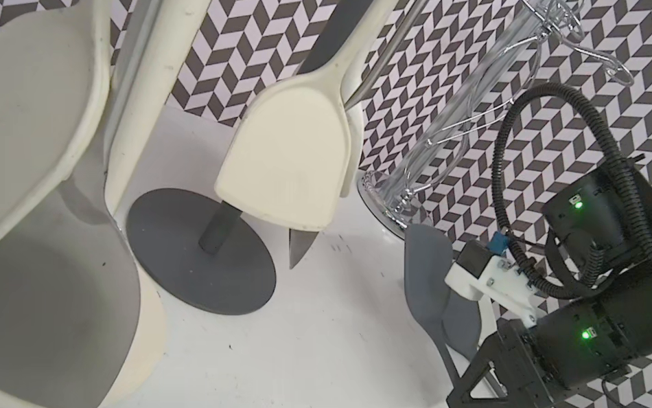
Question: Please report the distance between the lens and the point at 399,139.
Answer: roughly 33.2 inches

Question: How far away does the point at 36,127 sit from the point where this was shot?
Answer: roughly 6.7 inches

Question: Find which of the point at 216,378 and the point at 465,270 lies farther from the camera.
Answer: the point at 465,270

Question: How far does the point at 379,356 lie from the point of view of this shot?
Answer: roughly 18.1 inches

